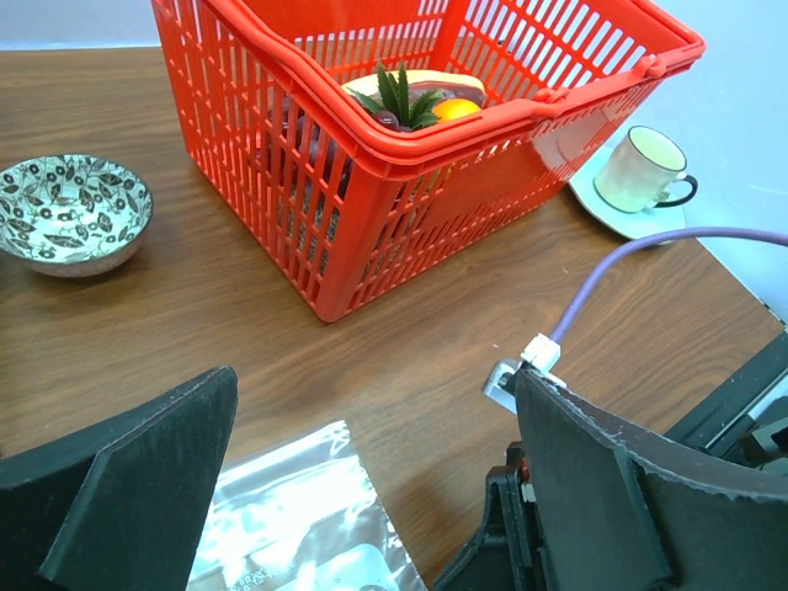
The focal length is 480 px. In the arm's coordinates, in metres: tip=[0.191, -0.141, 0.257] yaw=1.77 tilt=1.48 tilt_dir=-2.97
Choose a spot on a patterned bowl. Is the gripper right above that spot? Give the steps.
Patterned bowl: at (75, 209)
Spot straight below the gripper: (294, 533)
Gap right in the image ≈ -0.225 m
Gap up in the image ≈ 0.244 m
Image right, in the arm's axes = (cos(yaw), sin(yaw)) = (cos(1.77), sin(1.77)) = (-0.198, 0.980)
Image up, in the arm's axes = (-sin(yaw), cos(yaw)) = (-0.980, -0.198)
Move = gap right × image right + gap up × image up = -0.225 × (-0.198, 0.980) + 0.244 × (-0.980, -0.198) = (-0.195, -0.269) m
Goal = tip + move = (0.191, -0.141) + (-0.195, -0.269) = (-0.004, -0.410) m
Length of the move = √((-0.195)² + (-0.269)²) = 0.332 m
Lined up (within 0.02 m)? 0.332 ≥ 0.02, so no
